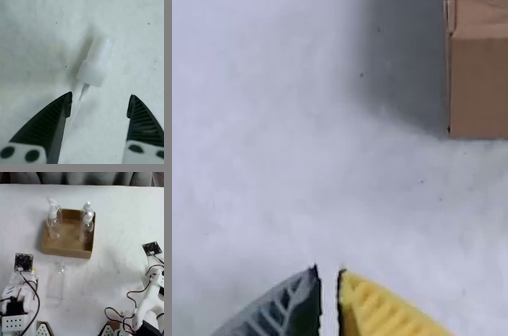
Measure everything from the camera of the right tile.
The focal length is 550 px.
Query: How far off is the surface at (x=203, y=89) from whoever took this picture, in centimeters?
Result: Somewhere near 23 cm.
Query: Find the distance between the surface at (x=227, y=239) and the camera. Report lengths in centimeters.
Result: Looks like 19 cm.
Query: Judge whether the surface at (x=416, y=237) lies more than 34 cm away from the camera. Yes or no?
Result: no
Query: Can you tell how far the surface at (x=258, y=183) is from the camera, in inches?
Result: Maybe 8 in.
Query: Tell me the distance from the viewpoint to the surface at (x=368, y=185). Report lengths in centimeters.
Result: Around 20 cm.
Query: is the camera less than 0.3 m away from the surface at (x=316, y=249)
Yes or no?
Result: yes
